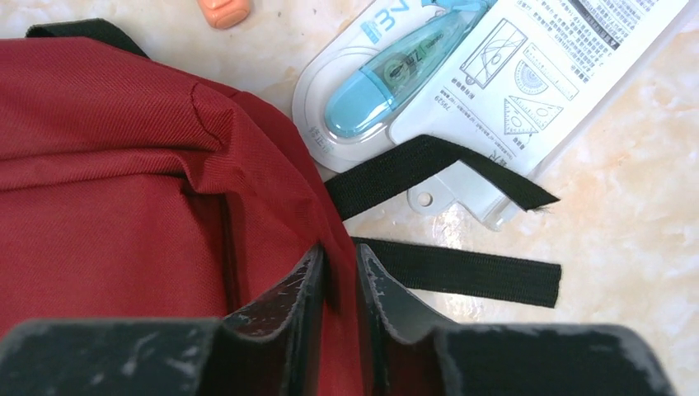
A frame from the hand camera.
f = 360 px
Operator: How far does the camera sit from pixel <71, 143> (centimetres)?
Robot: 16.3
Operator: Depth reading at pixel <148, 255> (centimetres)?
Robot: 16.8
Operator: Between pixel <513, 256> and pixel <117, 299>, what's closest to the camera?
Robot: pixel <117, 299>
